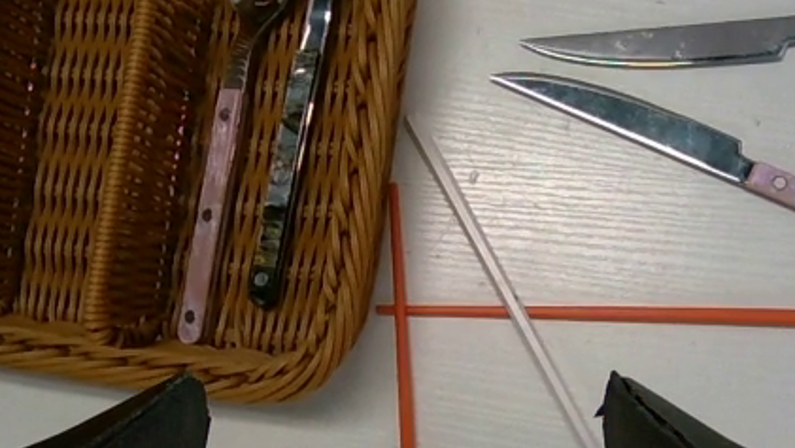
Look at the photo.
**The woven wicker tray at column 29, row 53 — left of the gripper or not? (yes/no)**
Yes.

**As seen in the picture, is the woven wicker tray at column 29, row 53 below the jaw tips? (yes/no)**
No.

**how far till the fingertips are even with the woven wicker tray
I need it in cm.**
23.2

